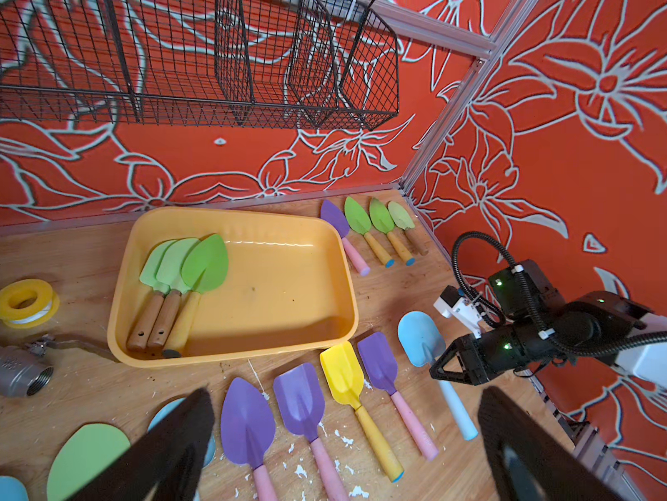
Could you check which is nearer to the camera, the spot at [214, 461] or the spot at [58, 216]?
spot at [214, 461]
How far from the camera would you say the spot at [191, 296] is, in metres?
0.472
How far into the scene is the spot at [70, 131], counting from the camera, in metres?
0.414
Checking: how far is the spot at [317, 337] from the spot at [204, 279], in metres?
0.223
